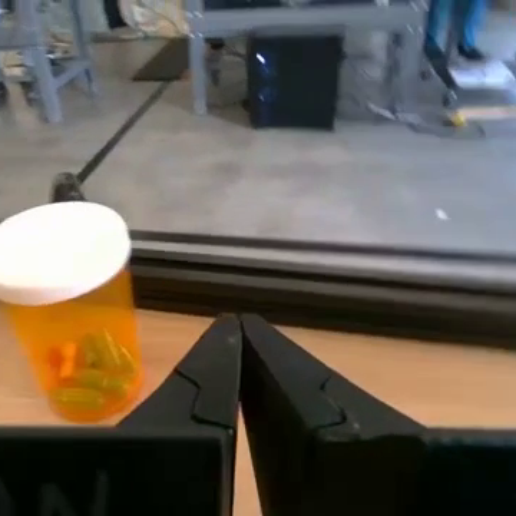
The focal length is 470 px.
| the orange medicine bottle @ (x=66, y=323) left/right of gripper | left |
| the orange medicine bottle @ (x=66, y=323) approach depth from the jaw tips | 0.027 metres |
